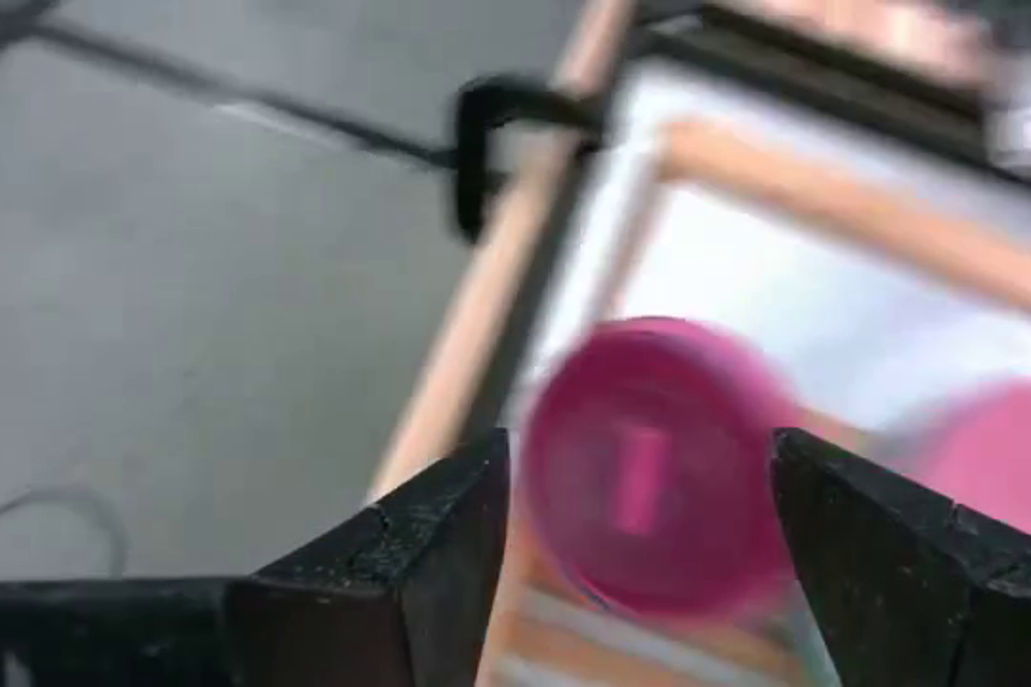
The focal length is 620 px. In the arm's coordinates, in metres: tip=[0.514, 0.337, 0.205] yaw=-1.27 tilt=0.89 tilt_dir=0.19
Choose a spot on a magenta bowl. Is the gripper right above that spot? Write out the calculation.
Magenta bowl: at (638, 468)
Where the gripper would land: (571, 578)
Gap right in the image ≈ 0.023 m
Gap up in the image ≈ 0.037 m
Image right, in the arm's axes = (cos(yaw), sin(yaw)) = (cos(-1.27), sin(-1.27)) = (0.296, -0.955)
Image up, in the arm's axes = (-sin(yaw), cos(yaw)) = (0.955, 0.296)
Move = gap right × image right + gap up × image up = 0.023 × (0.296, -0.955) + 0.037 × (0.955, 0.296) = (0.042, -0.011) m
Target = tip + move = (0.514, 0.337) + (0.042, -0.011) = (0.556, 0.326) m
Length of the move = √(0.042² + (-0.011)²) = 0.043 m
Lined up (within 0.02 m)? 0.043 ≥ 0.02, so no
